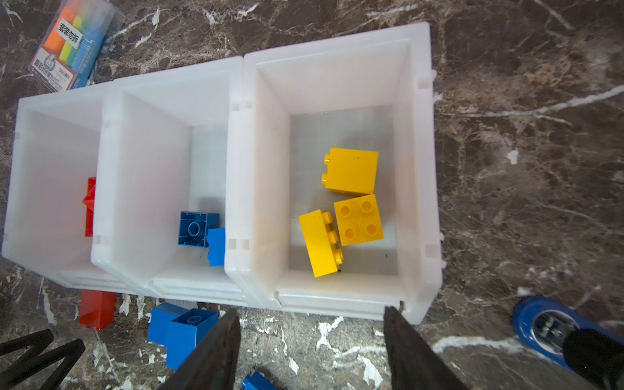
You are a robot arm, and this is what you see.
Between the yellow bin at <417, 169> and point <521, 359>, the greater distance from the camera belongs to point <521, 359>.
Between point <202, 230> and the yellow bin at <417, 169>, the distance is 7.8 inches.
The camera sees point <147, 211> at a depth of 7.8 inches.
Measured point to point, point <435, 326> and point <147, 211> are 10.5 inches apart.
